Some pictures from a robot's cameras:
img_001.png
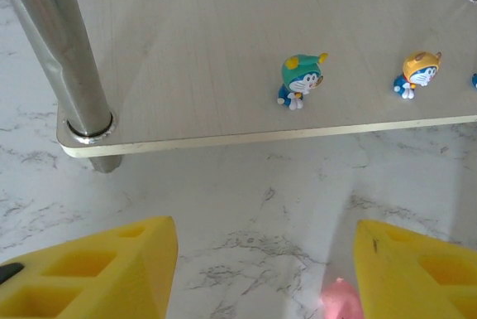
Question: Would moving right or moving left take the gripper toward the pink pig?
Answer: Right

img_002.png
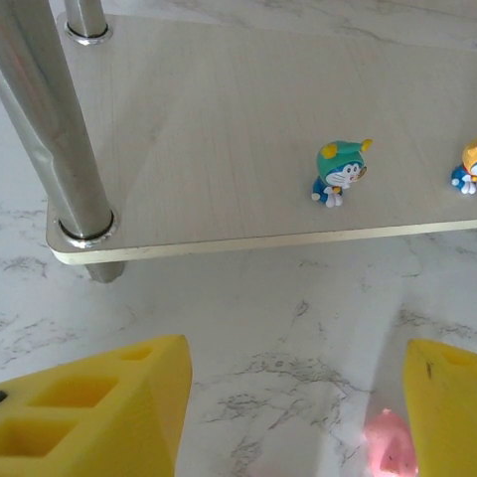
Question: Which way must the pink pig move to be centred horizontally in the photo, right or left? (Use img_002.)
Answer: Left

